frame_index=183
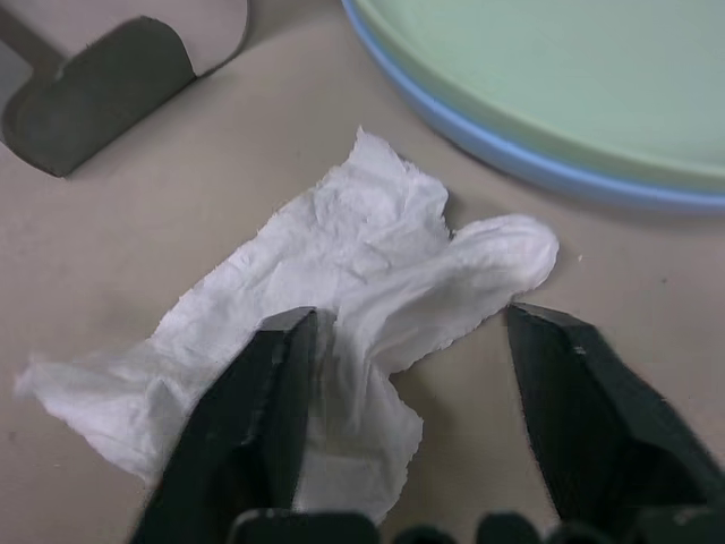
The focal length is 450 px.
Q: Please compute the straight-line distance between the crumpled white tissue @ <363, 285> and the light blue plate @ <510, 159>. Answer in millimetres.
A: 48 millimetres.
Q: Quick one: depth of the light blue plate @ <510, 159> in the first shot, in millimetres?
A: 110 millimetres.
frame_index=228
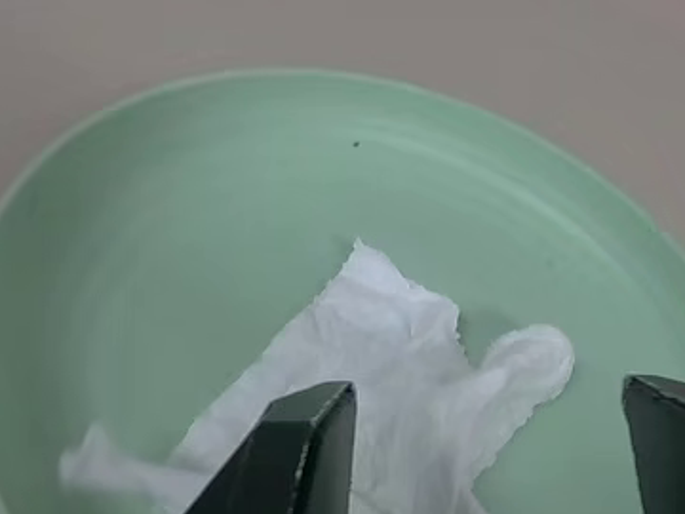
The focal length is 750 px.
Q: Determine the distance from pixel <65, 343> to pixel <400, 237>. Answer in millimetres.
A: 105 millimetres.
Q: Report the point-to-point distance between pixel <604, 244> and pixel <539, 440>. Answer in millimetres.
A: 76 millimetres.
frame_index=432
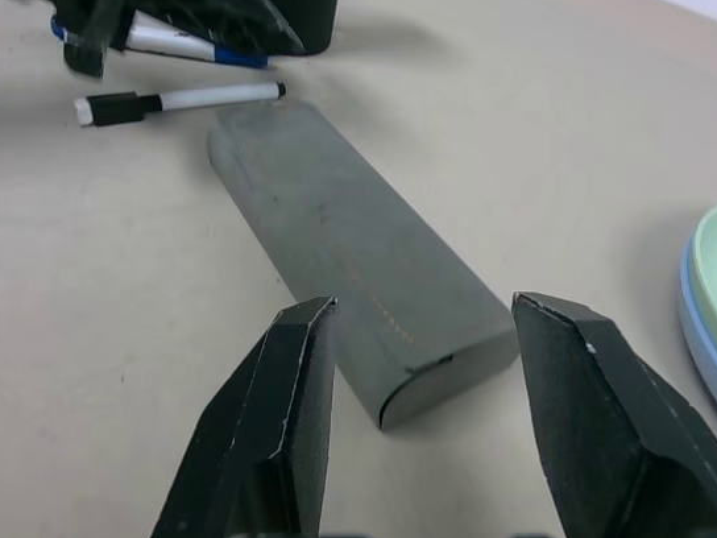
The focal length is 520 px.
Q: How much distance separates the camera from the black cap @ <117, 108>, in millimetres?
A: 252 millimetres.
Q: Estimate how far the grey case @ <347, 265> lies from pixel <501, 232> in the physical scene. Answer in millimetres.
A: 89 millimetres.
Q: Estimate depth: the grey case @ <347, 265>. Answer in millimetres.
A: 177 millimetres.
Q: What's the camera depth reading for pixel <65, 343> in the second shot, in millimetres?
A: 174 millimetres.
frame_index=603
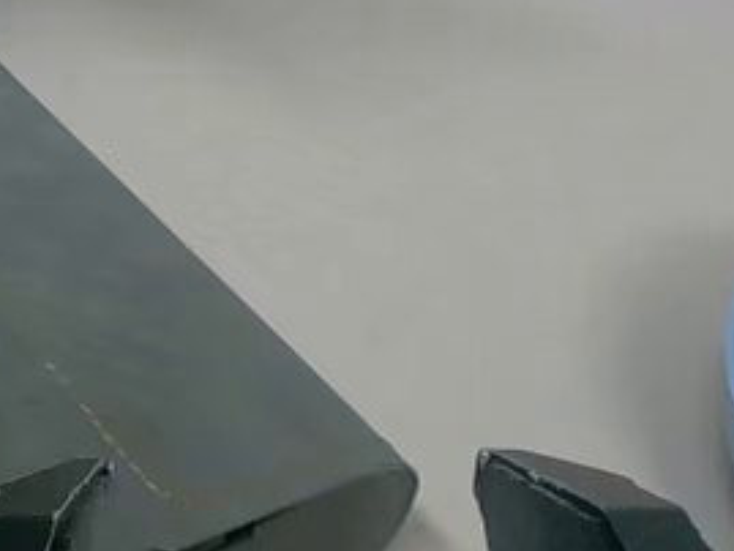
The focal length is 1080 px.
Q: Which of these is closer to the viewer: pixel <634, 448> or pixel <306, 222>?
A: Pixel <634, 448>.
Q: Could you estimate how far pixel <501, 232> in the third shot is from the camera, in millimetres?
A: 232 millimetres.
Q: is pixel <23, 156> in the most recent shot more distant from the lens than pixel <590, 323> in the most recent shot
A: No.
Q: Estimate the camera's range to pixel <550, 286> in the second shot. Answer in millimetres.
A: 233 millimetres.
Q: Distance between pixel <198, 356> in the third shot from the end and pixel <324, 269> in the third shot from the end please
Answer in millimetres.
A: 49 millimetres.
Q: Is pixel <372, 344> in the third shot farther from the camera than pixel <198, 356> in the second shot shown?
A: No.
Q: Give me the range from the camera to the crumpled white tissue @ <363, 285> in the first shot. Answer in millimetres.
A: 104 millimetres.
